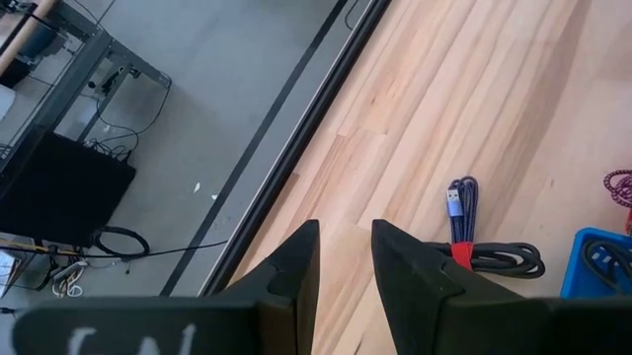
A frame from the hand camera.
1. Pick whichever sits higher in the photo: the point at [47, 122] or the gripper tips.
The point at [47, 122]
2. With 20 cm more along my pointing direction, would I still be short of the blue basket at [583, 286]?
No
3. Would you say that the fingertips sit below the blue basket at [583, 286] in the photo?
No
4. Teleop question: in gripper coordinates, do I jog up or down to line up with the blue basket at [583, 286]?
Down
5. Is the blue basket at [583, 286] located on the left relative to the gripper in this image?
No
